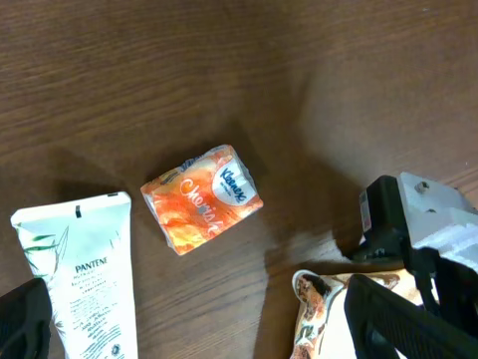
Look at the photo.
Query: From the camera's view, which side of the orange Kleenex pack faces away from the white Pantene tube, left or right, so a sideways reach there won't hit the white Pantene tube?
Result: right
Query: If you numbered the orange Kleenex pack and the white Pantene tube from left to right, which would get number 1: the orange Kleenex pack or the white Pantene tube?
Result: the white Pantene tube
